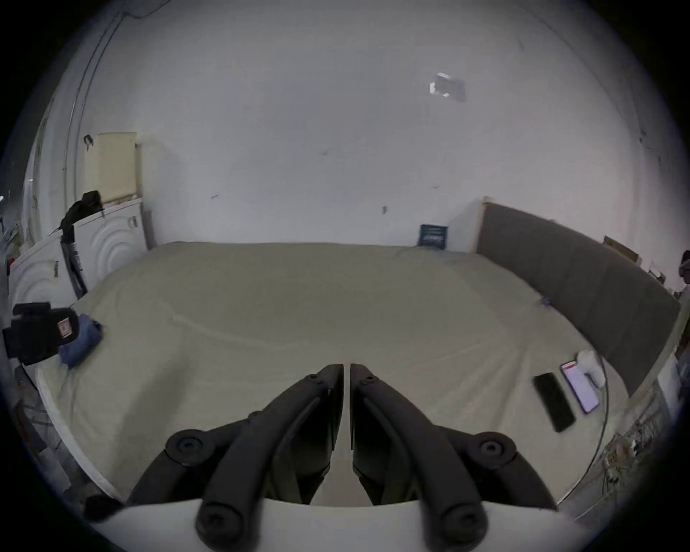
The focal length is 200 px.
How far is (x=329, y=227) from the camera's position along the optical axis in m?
1.082

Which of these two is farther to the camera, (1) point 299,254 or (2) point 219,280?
(1) point 299,254

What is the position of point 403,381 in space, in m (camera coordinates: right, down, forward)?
(0.104, 0.186, 0.323)

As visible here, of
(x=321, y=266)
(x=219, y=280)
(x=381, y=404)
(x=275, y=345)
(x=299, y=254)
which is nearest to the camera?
(x=381, y=404)

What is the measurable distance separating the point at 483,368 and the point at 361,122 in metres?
1.112

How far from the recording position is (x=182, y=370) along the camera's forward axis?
28.4 cm

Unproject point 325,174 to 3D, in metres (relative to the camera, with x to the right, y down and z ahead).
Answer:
(-0.102, -0.524, 0.960)

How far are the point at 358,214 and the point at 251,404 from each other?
98.2 cm

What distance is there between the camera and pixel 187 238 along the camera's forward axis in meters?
1.067

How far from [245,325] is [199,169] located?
1.078m

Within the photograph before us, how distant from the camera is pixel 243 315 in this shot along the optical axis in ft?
1.505

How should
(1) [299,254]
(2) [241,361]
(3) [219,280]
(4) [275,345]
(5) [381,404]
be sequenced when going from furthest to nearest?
(1) [299,254]
(3) [219,280]
(4) [275,345]
(2) [241,361]
(5) [381,404]

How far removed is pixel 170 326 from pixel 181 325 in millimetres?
34

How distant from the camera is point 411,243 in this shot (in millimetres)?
1128

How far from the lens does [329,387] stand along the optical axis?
0.266ft

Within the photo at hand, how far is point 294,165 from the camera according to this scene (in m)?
0.934

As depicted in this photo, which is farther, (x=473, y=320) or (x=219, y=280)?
(x=219, y=280)

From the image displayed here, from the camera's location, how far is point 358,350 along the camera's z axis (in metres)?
0.388

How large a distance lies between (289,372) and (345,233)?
2.876 feet

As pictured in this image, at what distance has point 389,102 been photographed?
2.577 feet

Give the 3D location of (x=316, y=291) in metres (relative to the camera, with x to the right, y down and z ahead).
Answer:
(-0.083, 0.042, 0.586)

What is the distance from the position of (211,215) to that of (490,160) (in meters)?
1.714
